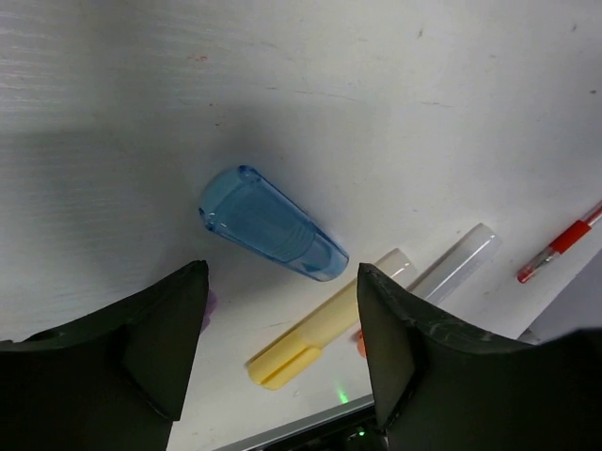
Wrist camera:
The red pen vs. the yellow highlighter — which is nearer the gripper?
Looking at the red pen and the yellow highlighter, the one closer to the robot's fingers is the yellow highlighter.

